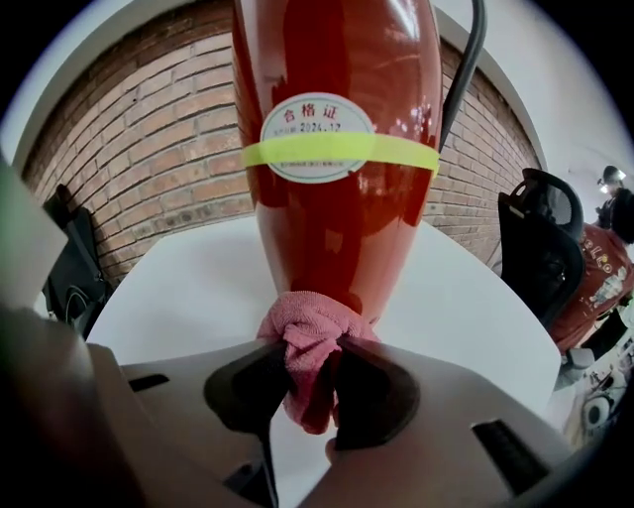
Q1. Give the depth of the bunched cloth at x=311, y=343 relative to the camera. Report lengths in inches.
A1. 3.3 in

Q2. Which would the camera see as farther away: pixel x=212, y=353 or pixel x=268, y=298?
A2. Pixel x=268, y=298

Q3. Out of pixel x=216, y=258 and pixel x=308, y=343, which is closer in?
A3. Pixel x=308, y=343

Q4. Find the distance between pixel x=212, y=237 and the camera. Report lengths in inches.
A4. 13.6 in

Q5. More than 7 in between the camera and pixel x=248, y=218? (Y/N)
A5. Y

